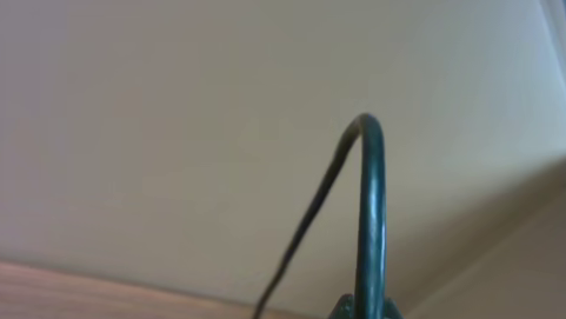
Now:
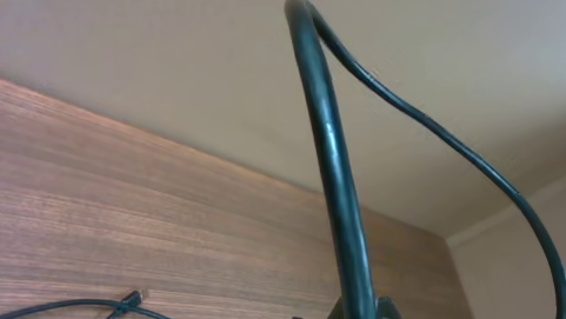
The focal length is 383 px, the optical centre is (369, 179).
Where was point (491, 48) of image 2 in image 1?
[393, 159]
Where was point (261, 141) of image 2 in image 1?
[185, 265]
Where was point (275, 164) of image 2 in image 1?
[201, 284]
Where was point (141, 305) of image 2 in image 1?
out of view
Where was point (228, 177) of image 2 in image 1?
[151, 306]
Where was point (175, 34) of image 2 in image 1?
[93, 179]
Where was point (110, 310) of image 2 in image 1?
out of view
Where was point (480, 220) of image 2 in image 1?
[414, 307]
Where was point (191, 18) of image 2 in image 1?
[109, 163]
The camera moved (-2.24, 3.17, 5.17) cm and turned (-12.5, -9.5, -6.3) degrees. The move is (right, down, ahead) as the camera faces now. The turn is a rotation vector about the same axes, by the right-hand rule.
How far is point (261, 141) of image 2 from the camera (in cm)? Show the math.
In image 1: (185, 265)
Lens distortion: small
Without the rotation = (185, 265) rotated by (12.5, 9.5, 6.3) degrees = (258, 162)
Disparity in y = 162 - 141 = 21 px
Pixels from centre = 162 - 179 = -17 px
Depth = (focal length × move down - pixels from centre × move ahead) / disparity = (383 × 3.17 - (-17) × 5.17) / 21 = (1214.11 - (-87.89)) / 21 = 1302 / 21 = 62.0 cm
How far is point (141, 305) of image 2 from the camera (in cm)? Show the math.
In image 1: out of view, so can't triangulate
Estimated depth ≈ 41.4 cm
